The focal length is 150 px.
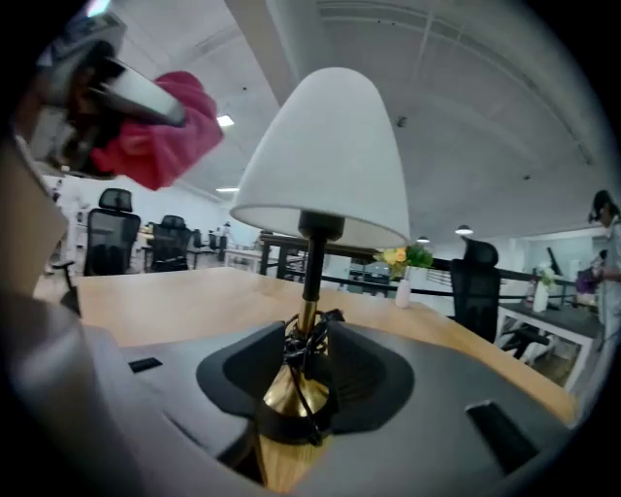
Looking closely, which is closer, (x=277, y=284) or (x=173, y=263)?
(x=277, y=284)

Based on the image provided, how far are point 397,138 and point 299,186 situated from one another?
3.504 m

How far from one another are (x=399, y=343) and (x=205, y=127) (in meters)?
0.240

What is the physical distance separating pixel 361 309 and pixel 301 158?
560 millimetres

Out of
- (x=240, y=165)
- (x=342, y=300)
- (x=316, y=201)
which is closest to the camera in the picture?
(x=316, y=201)

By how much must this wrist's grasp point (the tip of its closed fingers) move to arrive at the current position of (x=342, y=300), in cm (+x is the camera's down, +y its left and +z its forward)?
(17.1, -14.4, 49.3)

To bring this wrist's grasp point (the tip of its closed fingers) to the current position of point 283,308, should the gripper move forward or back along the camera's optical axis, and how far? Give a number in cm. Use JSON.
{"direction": "forward", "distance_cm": 32.8}

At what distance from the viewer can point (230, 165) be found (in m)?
3.926

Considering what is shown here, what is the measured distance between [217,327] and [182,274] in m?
0.463

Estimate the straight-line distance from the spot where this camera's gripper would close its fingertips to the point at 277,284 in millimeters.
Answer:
625

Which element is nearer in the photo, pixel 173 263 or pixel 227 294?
pixel 227 294

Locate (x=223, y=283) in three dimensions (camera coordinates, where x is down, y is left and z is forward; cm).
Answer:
(14.8, 35.7, 54.9)

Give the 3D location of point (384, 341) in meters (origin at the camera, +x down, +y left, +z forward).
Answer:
(0.049, -0.040, 0.065)

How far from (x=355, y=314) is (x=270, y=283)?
0.420 m

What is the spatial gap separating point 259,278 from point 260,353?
74.3cm

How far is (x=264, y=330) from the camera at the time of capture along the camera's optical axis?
8.5 cm

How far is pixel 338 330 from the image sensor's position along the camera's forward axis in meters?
0.089

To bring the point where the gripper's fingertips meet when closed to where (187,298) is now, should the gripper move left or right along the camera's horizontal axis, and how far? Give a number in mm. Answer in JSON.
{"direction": "left", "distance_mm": 350}

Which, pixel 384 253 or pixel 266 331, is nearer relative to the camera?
pixel 266 331

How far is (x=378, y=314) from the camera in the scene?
0.469 m

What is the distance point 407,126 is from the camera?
191.8 centimetres

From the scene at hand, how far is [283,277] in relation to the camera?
102.4cm

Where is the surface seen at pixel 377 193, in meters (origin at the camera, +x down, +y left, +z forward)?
(-0.030, -0.037, 0.073)

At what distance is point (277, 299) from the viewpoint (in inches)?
19.86

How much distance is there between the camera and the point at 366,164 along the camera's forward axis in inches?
2.94

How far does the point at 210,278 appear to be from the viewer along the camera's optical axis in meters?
0.582

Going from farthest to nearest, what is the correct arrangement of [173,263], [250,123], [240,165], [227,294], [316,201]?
[240,165] > [250,123] > [173,263] > [227,294] > [316,201]
